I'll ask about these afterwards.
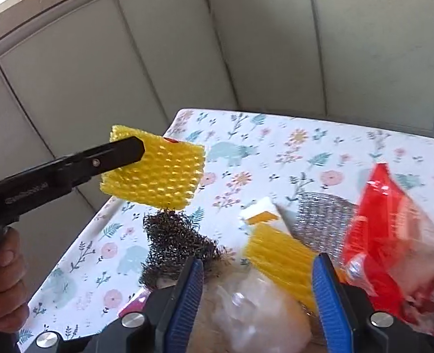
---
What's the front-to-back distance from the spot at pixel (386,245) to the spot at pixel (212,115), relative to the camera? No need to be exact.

How much farther the spot at pixel (212,115) is than the spot at pixel (386,245) from the camera: 299mm.

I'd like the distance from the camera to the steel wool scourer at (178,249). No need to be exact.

The range from the camera to the steel wool scourer at (178,249) is 218mm.

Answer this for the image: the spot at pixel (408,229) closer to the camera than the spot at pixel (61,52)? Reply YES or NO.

YES

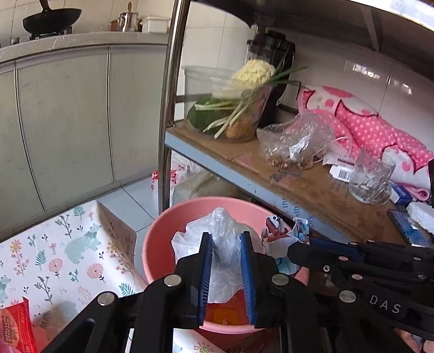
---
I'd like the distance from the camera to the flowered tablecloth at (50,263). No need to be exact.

In this image, the depth of the flowered tablecloth at (50,263) is roughly 208mm.

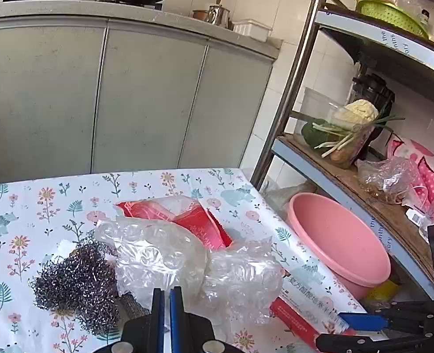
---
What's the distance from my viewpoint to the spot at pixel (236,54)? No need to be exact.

The estimated depth of the spot at pixel (236,54) from the camera is 1081mm.

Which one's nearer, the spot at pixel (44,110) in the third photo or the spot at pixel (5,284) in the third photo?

Checking the spot at pixel (44,110) in the third photo against the spot at pixel (5,284) in the third photo, the one with less depth is the spot at pixel (5,284) in the third photo.

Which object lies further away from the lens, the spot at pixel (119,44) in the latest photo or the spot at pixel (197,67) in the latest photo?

Ranking the spot at pixel (119,44) in the latest photo and the spot at pixel (197,67) in the latest photo by depth, the farther comes out as the spot at pixel (197,67) in the latest photo.

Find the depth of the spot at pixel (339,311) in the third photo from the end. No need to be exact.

The spot at pixel (339,311) in the third photo from the end has a depth from the camera of 78mm.

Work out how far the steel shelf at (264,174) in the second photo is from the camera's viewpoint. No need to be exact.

Relative to the camera, the steel shelf at (264,174) in the second photo sits at a depth of 402mm.

